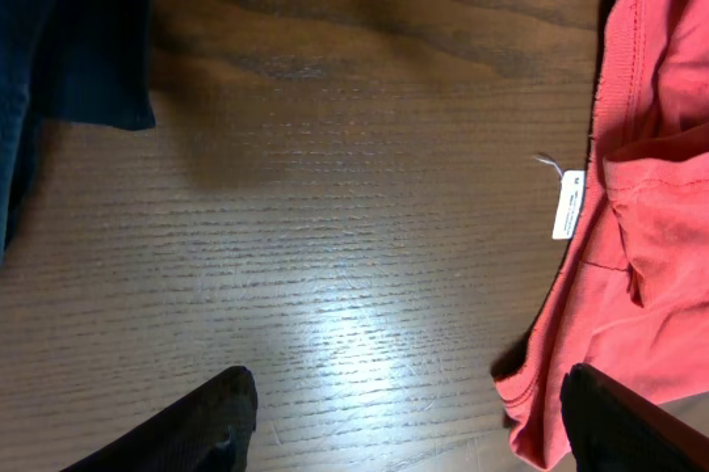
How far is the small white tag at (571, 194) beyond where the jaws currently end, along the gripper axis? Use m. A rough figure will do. 0.11 metres or so.
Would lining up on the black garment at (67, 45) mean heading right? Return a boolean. False
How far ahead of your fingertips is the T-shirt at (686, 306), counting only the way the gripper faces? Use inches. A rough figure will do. Something like 5 inches.
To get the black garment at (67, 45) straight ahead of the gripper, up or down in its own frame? You'd move up.
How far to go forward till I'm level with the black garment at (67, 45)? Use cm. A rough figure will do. 4 centimetres along the approach axis.
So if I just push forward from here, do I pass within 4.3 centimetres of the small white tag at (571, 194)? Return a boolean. False
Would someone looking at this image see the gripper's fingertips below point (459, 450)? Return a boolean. False.
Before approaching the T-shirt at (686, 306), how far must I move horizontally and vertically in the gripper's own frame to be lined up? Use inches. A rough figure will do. It's 6 inches to the right and 3 inches down in the gripper's frame.
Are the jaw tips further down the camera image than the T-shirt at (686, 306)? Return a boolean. True.
